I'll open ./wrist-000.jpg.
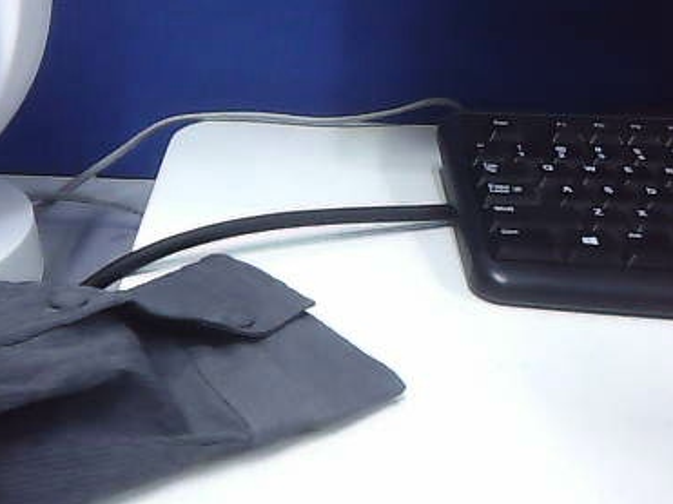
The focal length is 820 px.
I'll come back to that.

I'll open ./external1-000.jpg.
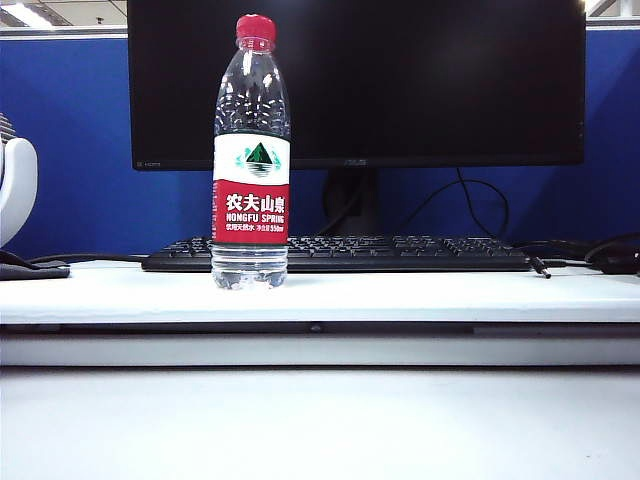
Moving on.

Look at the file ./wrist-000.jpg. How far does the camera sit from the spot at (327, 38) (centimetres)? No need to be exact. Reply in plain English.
Somewhere near 51 cm.
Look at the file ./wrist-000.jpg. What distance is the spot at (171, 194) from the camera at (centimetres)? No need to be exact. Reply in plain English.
About 42 cm.
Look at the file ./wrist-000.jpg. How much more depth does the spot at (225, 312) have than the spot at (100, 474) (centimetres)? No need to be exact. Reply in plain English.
9 cm more distance.
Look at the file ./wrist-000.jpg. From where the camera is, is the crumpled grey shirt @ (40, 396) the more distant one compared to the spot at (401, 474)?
Nope
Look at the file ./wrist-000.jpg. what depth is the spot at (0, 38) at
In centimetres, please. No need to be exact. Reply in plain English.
That's 32 cm.
